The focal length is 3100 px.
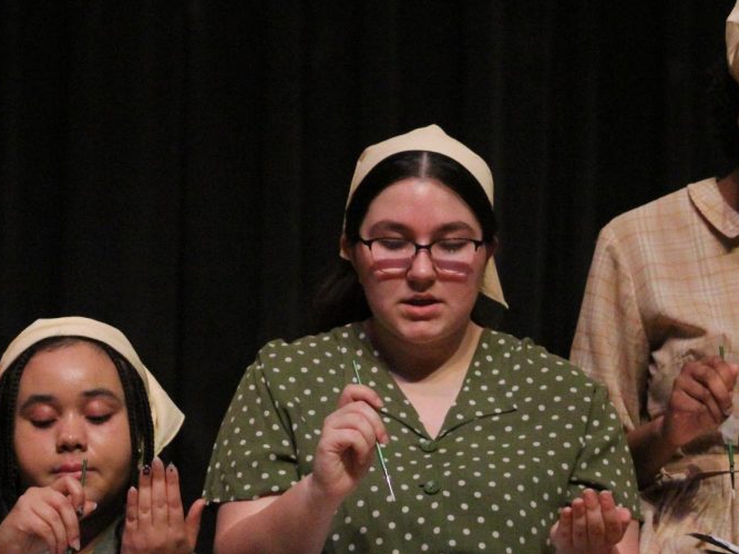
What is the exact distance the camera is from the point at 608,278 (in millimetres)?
5640

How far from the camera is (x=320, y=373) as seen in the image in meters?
5.21

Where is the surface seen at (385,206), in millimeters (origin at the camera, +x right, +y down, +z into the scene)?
(26, -118, 5205)

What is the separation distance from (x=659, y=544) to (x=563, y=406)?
0.98 feet

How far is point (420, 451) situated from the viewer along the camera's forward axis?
199 inches

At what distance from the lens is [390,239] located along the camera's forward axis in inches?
204

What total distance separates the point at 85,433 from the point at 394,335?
1.86 ft

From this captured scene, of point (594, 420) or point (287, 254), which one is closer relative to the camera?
point (594, 420)

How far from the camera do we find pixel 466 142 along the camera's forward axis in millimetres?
6410

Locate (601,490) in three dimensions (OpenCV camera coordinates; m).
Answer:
(0.38, 0.35, 5.11)

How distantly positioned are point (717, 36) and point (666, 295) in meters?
1.31

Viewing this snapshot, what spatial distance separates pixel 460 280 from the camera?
5154 mm

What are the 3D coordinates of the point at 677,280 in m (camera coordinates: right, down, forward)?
(0.55, 0.01, 5.53)

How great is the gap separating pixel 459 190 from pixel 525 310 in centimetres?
120

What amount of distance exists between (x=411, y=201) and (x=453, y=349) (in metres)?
0.32

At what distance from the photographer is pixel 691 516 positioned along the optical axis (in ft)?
17.4

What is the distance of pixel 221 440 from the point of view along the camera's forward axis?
5118 millimetres

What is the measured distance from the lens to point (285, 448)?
501 centimetres

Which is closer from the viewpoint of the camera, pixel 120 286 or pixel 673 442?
pixel 673 442

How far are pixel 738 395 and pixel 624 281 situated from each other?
0.34 metres

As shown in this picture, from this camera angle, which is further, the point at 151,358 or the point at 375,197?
the point at 151,358
